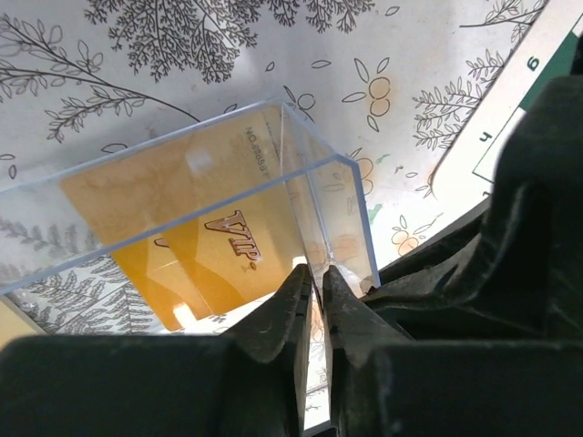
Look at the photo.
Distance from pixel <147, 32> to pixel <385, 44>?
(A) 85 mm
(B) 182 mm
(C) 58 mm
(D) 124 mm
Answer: (A) 85 mm
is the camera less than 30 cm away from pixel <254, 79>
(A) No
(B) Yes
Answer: (B) Yes
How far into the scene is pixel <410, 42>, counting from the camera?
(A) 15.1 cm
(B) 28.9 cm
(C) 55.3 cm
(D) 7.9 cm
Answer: (A) 15.1 cm
